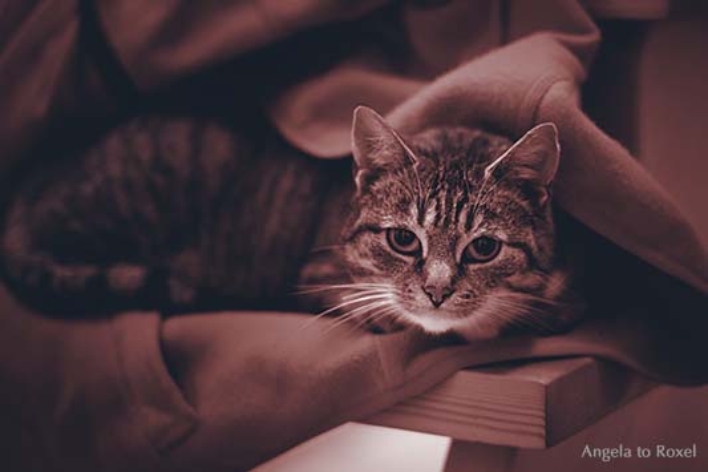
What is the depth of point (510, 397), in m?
0.550
